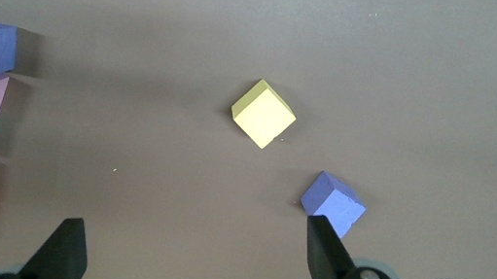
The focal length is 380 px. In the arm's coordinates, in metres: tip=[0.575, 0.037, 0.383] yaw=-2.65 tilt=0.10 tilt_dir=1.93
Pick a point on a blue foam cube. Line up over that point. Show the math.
Blue foam cube: at (329, 198)
Where the gripper would land: (215, 67)
Gap right in the image ≈ 0.159 m
Gap up in the image ≈ -0.179 m
Image right, in the arm's axes = (cos(yaw), sin(yaw)) = (cos(-2.65), sin(-2.65)) = (-0.882, -0.472)
Image up, in the arm's axes = (-sin(yaw), cos(yaw)) = (0.472, -0.882)
Move = gap right * image right + gap up * image up = 0.159 * (-0.882, -0.472) + (-0.179) * (0.472, -0.882) = (-0.225, 0.083) m
Target = tip + move = (0.575, 0.037) + (-0.225, 0.083) = (0.350, 0.120) m
Length of the move = sqrt((-0.225)^2 + 0.083^2) = 0.240 m
Lined up to begin with (within 0.02 m)? 0.240 >= 0.02, so no
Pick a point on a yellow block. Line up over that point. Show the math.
Yellow block: at (264, 116)
Where the gripper would land: (215, 67)
Gap right in the image ≈ 0.065 m
Gap up in the image ≈ -0.056 m
Image right, in the arm's axes = (cos(yaw), sin(yaw)) = (cos(-2.65), sin(-2.65)) = (-0.882, -0.472)
Image up, in the arm's axes = (-sin(yaw), cos(yaw)) = (0.472, -0.882)
Move = gap right * image right + gap up * image up = 0.065 * (-0.882, -0.472) + (-0.056) * (0.472, -0.882) = (-0.084, 0.019) m
Target = tip + move = (0.575, 0.037) + (-0.084, 0.019) = (0.491, 0.056) m
Length of the move = sqrt((-0.084)^2 + 0.019^2) = 0.086 m
Lined up to begin with (within 0.02 m)? 0.086 >= 0.02, so no
